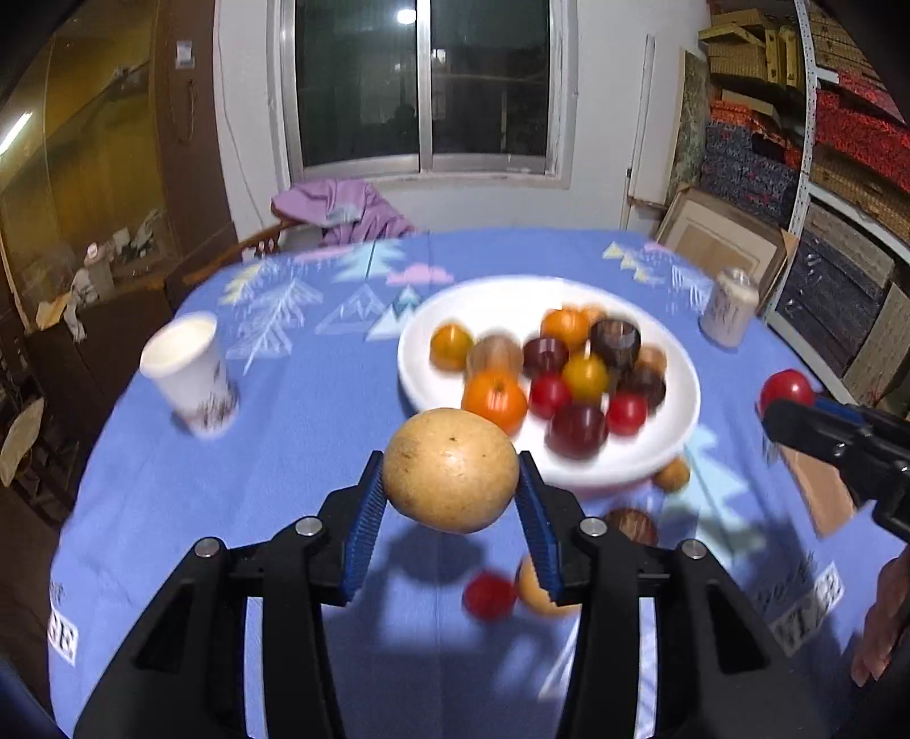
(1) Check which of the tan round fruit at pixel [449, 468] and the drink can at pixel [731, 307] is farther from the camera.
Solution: the drink can
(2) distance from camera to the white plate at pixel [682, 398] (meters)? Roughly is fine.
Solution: 0.24 m
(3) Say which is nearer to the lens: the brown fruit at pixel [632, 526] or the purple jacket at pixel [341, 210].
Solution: the brown fruit
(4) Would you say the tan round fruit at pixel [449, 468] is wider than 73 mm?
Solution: no
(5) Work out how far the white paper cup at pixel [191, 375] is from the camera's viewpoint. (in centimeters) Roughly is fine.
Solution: 21 cm
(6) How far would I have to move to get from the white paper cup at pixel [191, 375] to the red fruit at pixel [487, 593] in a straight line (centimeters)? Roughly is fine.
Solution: 24 cm
